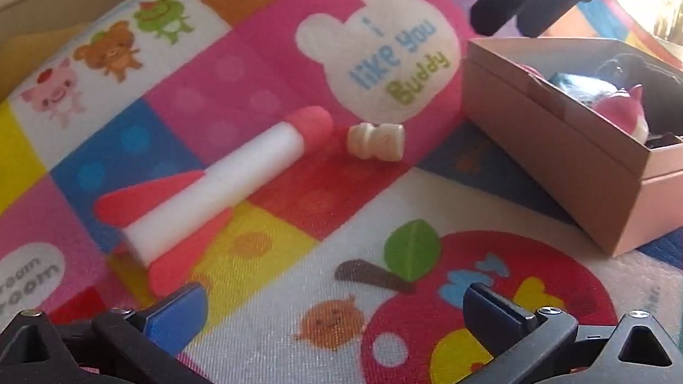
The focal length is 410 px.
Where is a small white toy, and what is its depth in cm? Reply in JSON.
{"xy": [377, 141], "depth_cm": 27.0}
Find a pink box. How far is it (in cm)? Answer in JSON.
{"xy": [605, 160], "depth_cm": 17.7}
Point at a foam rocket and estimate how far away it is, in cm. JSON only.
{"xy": [218, 185], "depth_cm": 22.5}
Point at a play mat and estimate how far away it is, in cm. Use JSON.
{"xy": [245, 84], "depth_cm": 30.7}
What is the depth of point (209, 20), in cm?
31.6
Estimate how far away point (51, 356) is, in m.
0.065
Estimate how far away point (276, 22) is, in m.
0.324
